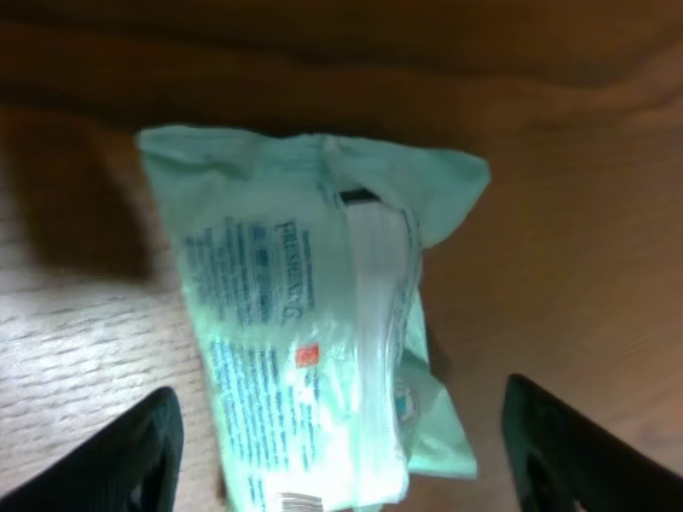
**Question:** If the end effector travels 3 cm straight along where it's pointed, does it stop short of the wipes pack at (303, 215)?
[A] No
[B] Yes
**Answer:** A

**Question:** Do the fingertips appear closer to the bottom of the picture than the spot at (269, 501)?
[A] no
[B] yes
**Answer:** A

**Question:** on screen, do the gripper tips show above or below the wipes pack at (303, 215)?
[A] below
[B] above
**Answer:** A

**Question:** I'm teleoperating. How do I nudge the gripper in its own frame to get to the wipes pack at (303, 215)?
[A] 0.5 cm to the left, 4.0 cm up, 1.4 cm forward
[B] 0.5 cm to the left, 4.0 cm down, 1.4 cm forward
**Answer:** A

